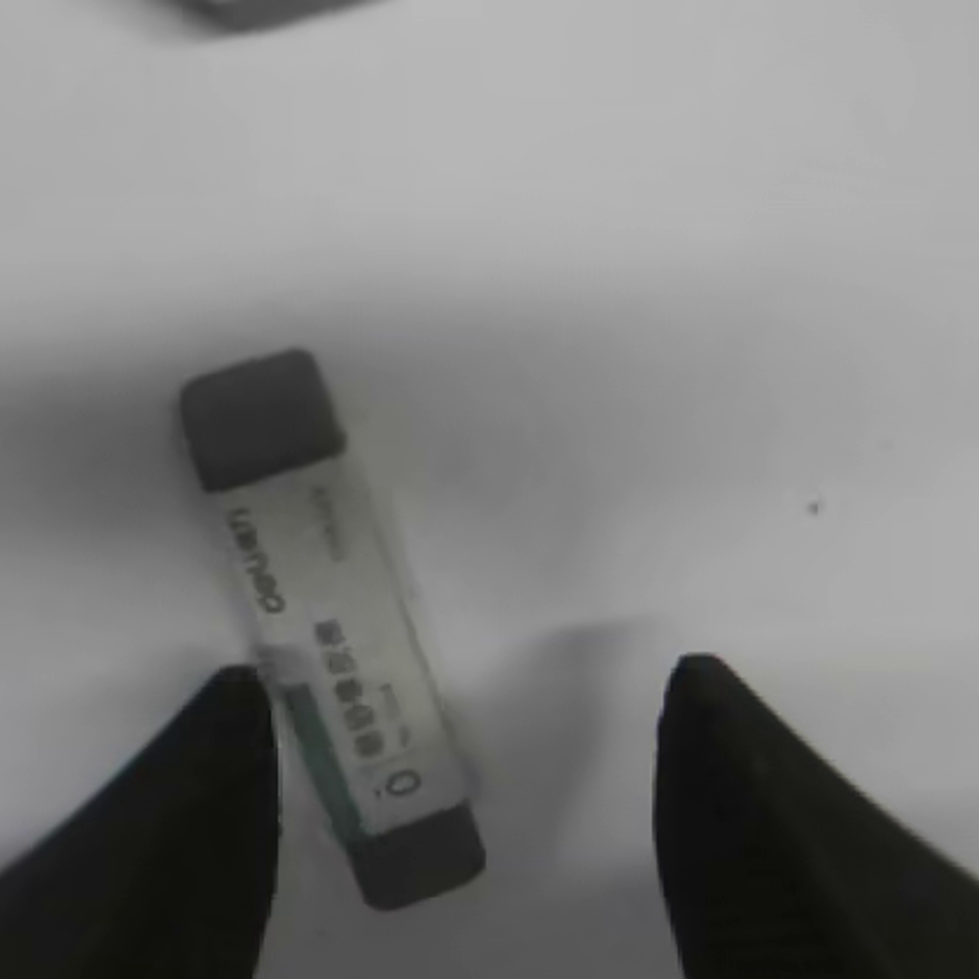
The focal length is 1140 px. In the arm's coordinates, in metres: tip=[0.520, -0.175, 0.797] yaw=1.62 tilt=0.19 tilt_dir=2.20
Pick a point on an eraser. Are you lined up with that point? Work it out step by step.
Eraser: at (335, 625)
Spot straight below the gripper: (469, 741)
Error right in the picture ≈ -0.013 m
Error up in the picture ≈ 0.015 m
Picture right, in the arm's axes = (cos(yaw), sin(yaw)) = (cos(1.62), sin(1.62)) = (-0.049, 0.999)
Picture up, in the arm's axes = (-sin(yaw), cos(yaw)) = (-0.999, -0.049)
Move = error right × picture right + error up × picture up = -0.013 × (-0.049, 0.999) + 0.015 × (-0.999, -0.049) = (-0.014, -0.014) m
Goal = tip + move = (0.520, -0.175) + (-0.014, -0.014) = (0.506, -0.189) m
Distance to move = √((-0.014)² + (-0.014)²) = 0.01980 m
Lined up (within 0.02 m)? 0.01980 < 0.02, so yes
